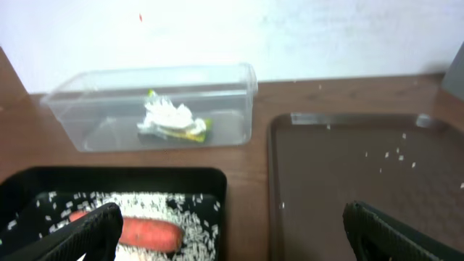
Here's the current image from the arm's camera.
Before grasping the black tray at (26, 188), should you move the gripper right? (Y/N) N.
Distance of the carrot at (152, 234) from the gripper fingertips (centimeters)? About 16.9 cm.
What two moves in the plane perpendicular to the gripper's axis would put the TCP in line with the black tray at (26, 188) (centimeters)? 26.7 cm to the left, then 12.7 cm down.
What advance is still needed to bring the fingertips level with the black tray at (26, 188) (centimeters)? About 16.7 cm.
